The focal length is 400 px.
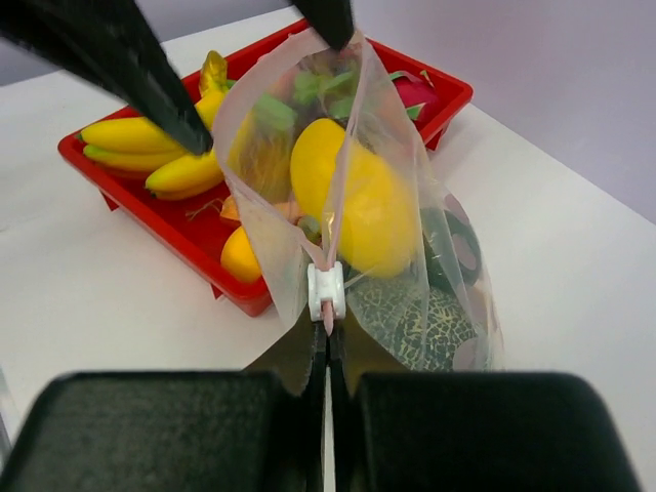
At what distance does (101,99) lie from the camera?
0.59m

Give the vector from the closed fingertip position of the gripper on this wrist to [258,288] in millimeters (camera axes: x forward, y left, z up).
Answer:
(192, 60, -13)

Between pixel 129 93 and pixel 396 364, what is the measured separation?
10.4 cm

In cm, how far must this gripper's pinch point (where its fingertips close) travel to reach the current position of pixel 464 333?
10.2

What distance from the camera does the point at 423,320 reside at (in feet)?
0.68

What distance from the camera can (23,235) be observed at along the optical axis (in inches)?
17.35

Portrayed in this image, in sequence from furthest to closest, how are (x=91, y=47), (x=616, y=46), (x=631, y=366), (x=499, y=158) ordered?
(x=499, y=158), (x=616, y=46), (x=631, y=366), (x=91, y=47)

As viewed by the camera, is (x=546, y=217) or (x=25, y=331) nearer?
(x=25, y=331)

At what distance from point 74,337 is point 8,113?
38.9cm

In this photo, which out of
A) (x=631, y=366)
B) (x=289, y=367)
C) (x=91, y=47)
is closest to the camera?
(x=289, y=367)

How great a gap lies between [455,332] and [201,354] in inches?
10.16

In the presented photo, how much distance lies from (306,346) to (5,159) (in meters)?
0.60

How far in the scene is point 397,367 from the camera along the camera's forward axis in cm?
8.2

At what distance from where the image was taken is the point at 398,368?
0.08 metres

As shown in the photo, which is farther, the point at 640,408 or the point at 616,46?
the point at 616,46

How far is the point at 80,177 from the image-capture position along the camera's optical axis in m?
0.50

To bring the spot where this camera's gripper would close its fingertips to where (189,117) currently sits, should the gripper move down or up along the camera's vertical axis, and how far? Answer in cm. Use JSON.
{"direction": "up", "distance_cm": 5.7}

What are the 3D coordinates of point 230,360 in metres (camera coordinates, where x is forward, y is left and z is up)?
(0.378, 0.096, -0.104)

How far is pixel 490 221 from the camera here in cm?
50.7

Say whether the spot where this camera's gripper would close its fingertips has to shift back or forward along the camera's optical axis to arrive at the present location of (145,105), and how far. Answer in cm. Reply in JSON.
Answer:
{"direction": "back", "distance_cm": 3.5}

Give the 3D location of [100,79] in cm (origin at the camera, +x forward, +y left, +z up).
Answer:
(11.7, 6.8, 5.1)

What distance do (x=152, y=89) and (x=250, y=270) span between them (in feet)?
0.90

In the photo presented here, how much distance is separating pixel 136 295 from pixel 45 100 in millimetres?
383

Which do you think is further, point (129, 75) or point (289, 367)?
point (129, 75)

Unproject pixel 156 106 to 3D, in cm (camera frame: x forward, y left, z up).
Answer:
(11.2, 4.9, 4.1)

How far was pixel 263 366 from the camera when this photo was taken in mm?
82

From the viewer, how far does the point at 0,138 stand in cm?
52.8
